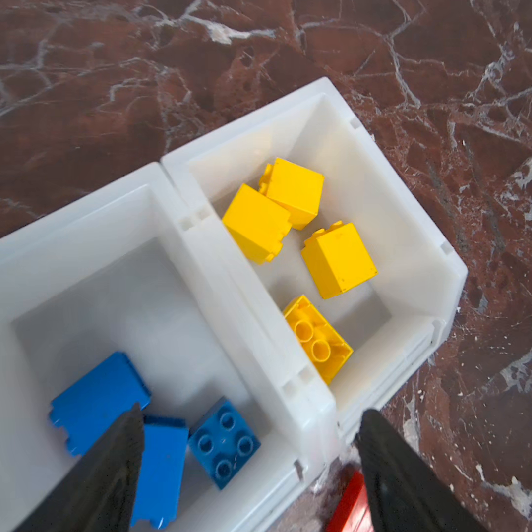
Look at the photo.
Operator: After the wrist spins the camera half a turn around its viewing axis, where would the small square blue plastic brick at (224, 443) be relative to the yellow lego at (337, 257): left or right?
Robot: right
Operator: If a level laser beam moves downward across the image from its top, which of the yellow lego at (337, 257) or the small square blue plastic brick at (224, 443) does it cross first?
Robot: the yellow lego
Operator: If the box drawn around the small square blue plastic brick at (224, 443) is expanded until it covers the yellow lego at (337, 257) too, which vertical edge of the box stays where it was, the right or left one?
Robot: left
